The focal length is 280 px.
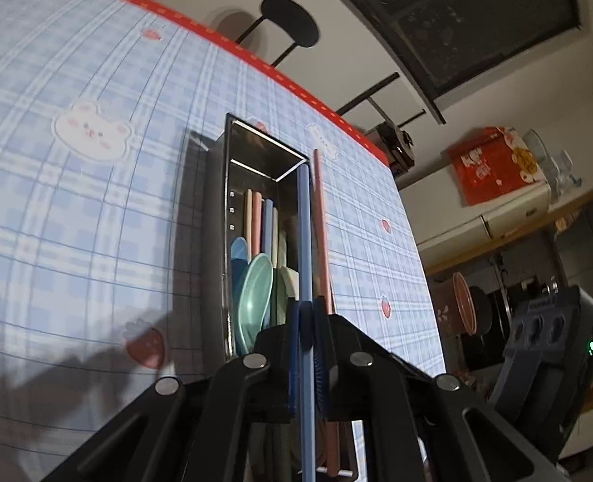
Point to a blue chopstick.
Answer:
(304, 237)

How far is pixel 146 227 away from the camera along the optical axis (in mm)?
164

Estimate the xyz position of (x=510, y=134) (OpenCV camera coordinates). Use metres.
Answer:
(1.376, -0.685, 1.313)

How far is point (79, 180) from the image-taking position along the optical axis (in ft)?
0.443

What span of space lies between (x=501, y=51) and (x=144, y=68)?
1.882 meters

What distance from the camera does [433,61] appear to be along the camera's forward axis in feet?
3.960

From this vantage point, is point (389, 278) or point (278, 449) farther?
point (389, 278)

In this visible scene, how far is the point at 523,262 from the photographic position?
2.706m

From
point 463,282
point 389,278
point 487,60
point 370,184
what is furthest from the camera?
point 487,60

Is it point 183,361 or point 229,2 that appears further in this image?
point 229,2

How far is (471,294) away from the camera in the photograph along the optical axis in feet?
3.557

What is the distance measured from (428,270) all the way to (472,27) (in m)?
1.704

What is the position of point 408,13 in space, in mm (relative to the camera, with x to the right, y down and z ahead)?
(529, -1093, 931)

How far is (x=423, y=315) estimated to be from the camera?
43.5cm

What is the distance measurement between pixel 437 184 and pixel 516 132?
0.690 metres

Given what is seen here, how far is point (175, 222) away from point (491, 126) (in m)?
2.066

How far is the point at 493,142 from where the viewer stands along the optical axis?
1.399 meters

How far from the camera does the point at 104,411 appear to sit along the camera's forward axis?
100 mm
